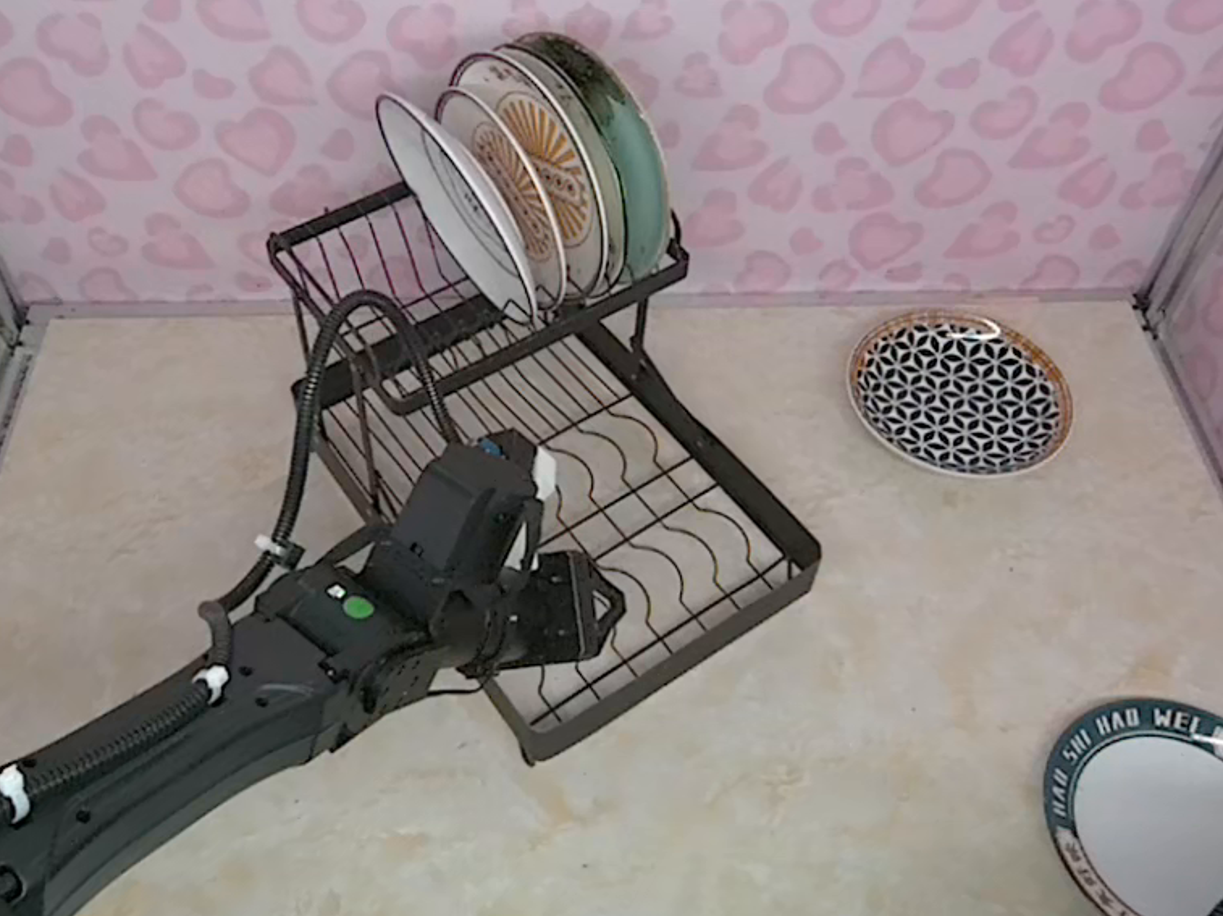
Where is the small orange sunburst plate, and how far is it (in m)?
(479, 134), 0.832 m
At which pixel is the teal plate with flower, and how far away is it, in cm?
(634, 142), 85.9 cm
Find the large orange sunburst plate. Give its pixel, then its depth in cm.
(529, 120), 84.4 cm
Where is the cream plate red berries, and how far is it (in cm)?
(554, 57), 86.1 cm
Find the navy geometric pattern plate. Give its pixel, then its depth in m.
(973, 398), 1.146 m
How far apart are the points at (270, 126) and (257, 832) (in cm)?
60.9
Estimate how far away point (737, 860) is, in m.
0.878
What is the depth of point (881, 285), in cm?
126.0
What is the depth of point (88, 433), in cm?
113.9
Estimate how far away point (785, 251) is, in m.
1.224
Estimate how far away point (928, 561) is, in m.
1.040
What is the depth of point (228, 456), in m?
1.114
